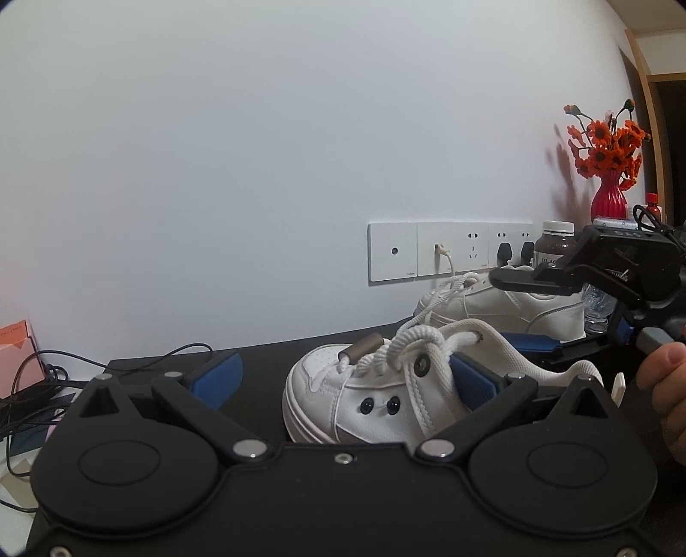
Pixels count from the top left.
1. Find the distance between the point at (286, 62) and the camera.
A) 29.5 in
B) 15.2 in
B
2. depth of the point at (265, 192)
A) 35.6 in
B) 16.2 in
B
3. Figure out whether the point at (450, 469) or the point at (339, 76) is nearer the camera.
A) the point at (450, 469)
B) the point at (339, 76)
A
4. Camera-to-point at (566, 168) range?
A) 12.1 in
B) 26.0 in
B
5. What's the depth to the point at (125, 293)?
A) 23.0 in
B) 14.1 in
C) 8.7 in
B
6. Tell me the distance between the camera and the point at (318, 59).
A) 27.8 in
B) 15.8 in
B
7. How far off is the point at (286, 62) from the point at (339, 76)?
A) 3.3 in
B) 0.4 in
C) 0.8 in
D) 1.6 in
A
